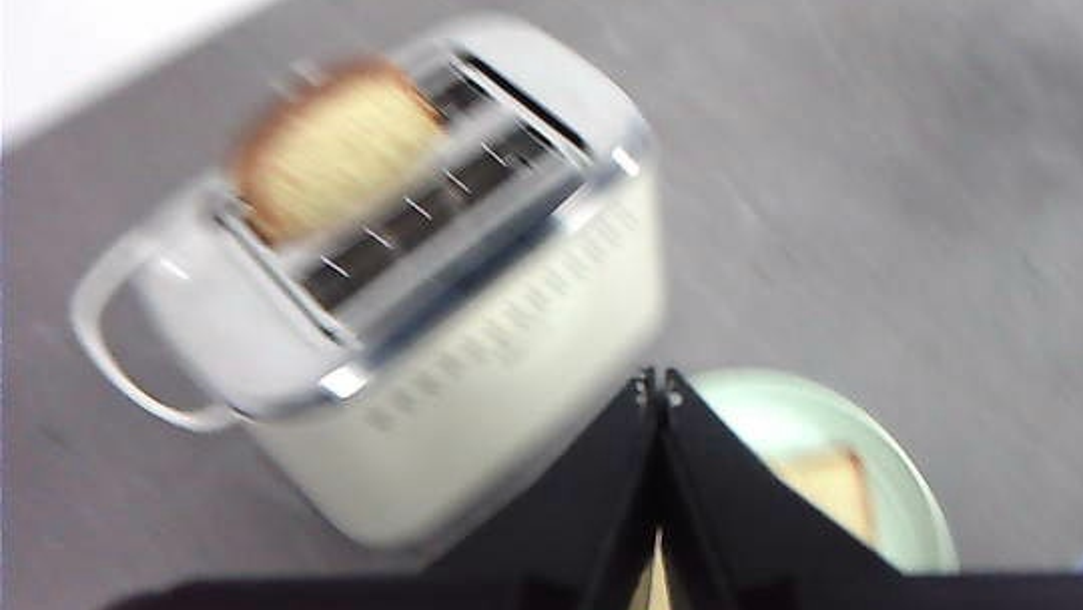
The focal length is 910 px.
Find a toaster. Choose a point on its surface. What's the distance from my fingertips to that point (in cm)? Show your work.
Where the fingertips would meet: pixel (656, 399), depth ≈ 13.3 cm
Toaster: pixel (412, 356), depth ≈ 40.7 cm
Ahead = object depth - fingertip depth = 40.7 - 13.3 = 27.4 cm
Right of the fingertips ≈ -10.9 cm
Down from the fingertips ≈ 3.6 cm
Total distance = √(ahead² + right² + down²) = √(27.4² + (-10.9)² + 3.6²) = 29.7 cm
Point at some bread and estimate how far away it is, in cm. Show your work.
Pixel: (345, 143)
Opposite edges: (248, 205), (419, 92)
Size in the image = √((419 - 248)² + (205 - 92)²) = 205 px
True size ≈ 9.8 cm
Distance from the camera = focal length · true size / size in the image = 910 · 9.8 / 205 = 43.5 cm
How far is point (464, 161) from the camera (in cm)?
47.0
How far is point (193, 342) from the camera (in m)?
0.408
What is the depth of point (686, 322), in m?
0.609
